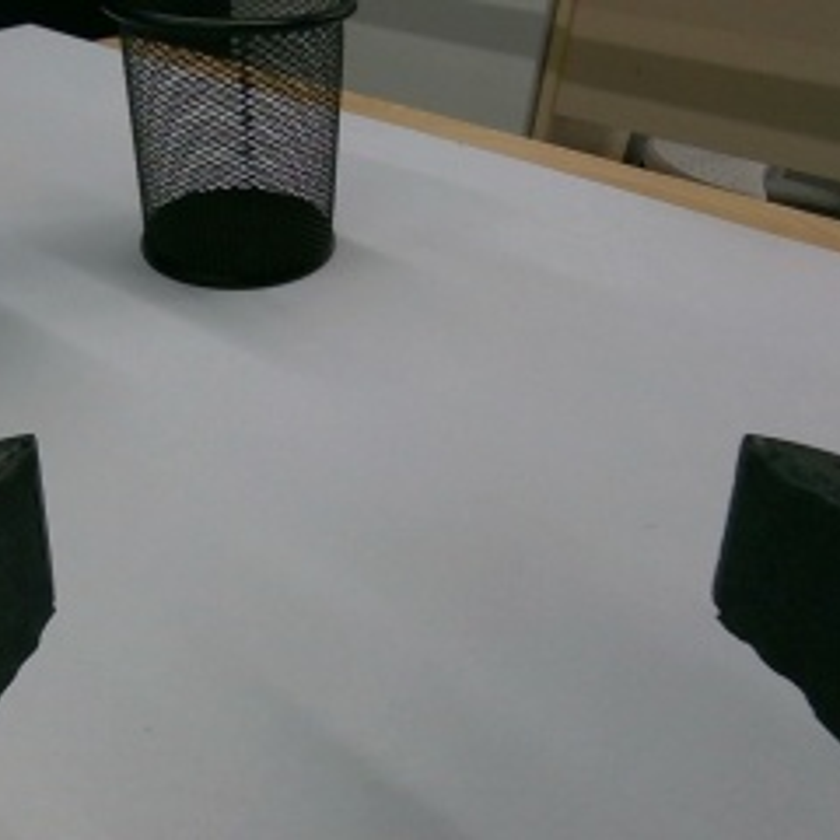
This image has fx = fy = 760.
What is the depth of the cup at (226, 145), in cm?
28.5
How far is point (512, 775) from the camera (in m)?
0.15
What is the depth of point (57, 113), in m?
0.46
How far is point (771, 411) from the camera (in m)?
0.25
